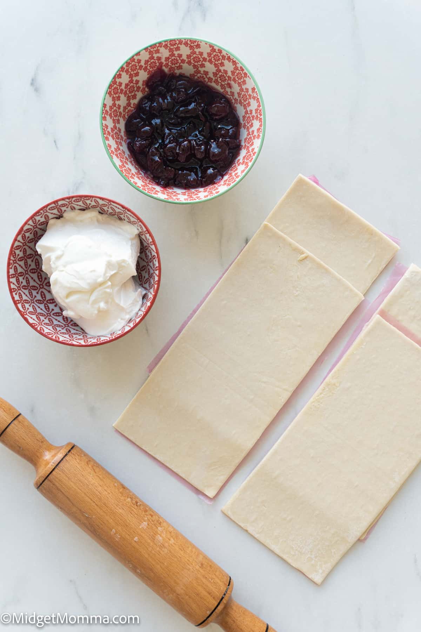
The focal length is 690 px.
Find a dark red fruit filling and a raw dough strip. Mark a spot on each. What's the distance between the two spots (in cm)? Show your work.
Dark red fruit filling: at (182, 132), depth ≈ 60.7 cm
Raw dough strip: at (238, 360), depth ≈ 65.7 cm
Gap in the image plane ≈ 21.0 cm
Depth gap = 65.7 - 60.7 = 5.0 cm
Straight-line distance = sqrt(gap in the image plane^2 + depth gap^2) = sqrt(21.0^2 + 5.0^2) = 21.6 cm
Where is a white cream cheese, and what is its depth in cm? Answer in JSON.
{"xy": [92, 269], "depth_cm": 57.8}
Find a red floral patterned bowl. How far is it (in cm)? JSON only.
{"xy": [198, 69], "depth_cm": 62.7}
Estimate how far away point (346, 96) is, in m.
0.672
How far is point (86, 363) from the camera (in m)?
0.670
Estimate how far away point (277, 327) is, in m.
0.656
